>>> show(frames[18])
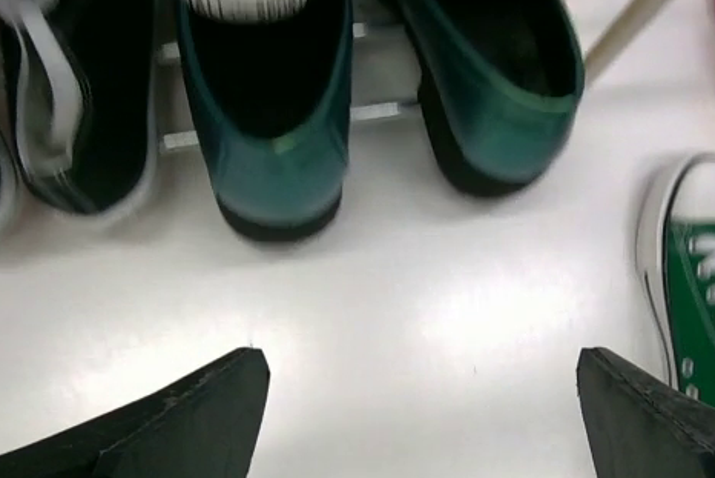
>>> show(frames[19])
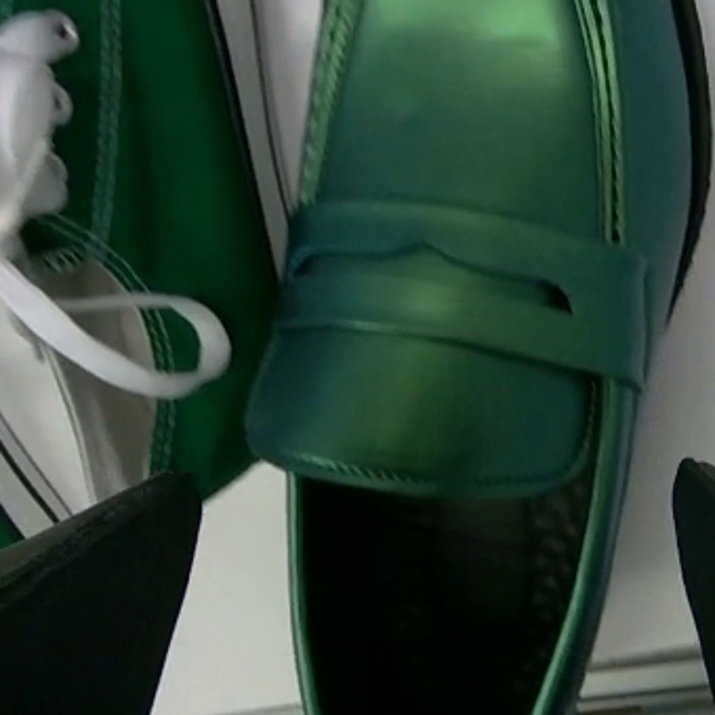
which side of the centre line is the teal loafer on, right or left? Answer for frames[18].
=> Right
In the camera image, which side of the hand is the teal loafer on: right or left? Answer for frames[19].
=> Right
